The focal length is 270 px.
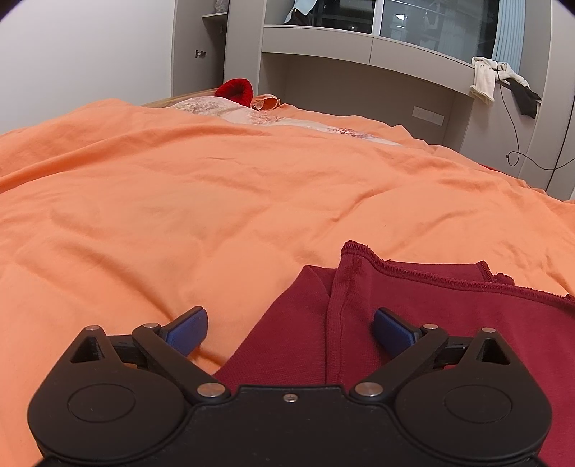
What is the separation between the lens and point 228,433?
46 mm

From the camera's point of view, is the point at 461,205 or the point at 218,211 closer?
the point at 218,211

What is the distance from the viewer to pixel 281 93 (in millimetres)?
1907

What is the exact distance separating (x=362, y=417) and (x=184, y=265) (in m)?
0.162

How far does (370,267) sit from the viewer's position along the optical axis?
0.175m

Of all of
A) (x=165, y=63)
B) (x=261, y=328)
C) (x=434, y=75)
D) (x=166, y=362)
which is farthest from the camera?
(x=165, y=63)

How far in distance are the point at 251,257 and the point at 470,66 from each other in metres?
1.715

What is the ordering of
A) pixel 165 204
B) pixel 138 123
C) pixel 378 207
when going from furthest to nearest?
pixel 138 123 > pixel 378 207 > pixel 165 204

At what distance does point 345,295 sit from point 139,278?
0.438 ft

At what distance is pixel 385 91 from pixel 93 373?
224.0 cm

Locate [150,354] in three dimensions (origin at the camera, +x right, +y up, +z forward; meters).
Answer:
(-0.046, -0.035, 0.074)

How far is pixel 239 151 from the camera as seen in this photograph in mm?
357

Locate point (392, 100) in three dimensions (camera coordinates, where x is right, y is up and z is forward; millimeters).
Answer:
(772, 1153, 1768)

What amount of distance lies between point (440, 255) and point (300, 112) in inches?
37.88

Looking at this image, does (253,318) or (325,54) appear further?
(325,54)

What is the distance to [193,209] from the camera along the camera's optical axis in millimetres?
247

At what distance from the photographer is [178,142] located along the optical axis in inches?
14.68

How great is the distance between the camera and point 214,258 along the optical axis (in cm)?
19.6

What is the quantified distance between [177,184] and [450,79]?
163.3 cm

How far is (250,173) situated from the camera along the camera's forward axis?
32.1 cm

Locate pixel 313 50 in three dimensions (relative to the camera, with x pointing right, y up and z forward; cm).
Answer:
(12.5, 122.8, 133.7)

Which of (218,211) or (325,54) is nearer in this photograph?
(218,211)

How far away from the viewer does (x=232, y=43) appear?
1.415 m
